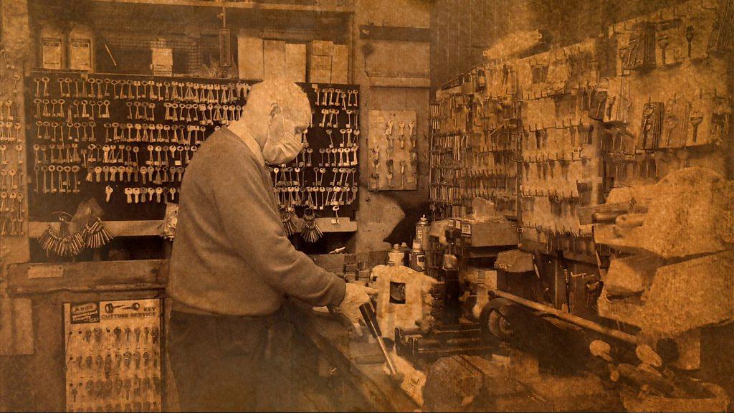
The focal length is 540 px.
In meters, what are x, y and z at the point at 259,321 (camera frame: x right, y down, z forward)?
(-0.45, 0.48, 2.26)

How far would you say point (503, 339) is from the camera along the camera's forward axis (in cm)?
267

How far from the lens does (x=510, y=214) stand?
294 cm

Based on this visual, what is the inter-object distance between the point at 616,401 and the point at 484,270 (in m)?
0.93

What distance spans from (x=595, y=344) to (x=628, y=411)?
309 millimetres

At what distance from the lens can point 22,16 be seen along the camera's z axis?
252 cm

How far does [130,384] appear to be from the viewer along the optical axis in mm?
2727

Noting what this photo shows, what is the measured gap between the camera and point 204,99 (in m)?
2.76

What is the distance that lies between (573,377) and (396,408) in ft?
2.69

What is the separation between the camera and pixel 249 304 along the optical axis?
7.14 ft

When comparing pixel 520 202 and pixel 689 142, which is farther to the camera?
pixel 520 202

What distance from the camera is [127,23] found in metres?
2.60

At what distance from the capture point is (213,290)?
2.16 metres

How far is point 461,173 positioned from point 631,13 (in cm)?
116

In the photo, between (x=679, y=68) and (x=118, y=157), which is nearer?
(x=679, y=68)

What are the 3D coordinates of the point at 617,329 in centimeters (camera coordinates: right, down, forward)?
(113, 55, 241)

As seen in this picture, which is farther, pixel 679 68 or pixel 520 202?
pixel 520 202

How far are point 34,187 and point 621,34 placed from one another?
2.86 m

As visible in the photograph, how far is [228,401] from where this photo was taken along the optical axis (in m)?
2.21

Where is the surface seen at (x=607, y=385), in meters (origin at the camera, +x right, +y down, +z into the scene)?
(1.04, 0.77, 2.31)

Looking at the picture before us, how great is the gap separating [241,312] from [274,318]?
21cm
